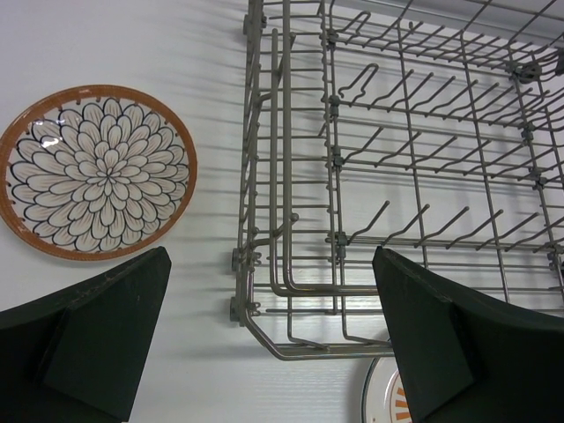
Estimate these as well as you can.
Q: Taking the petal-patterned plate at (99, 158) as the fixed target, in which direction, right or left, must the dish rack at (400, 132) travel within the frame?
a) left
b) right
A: a
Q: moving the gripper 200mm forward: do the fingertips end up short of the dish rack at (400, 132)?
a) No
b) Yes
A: b
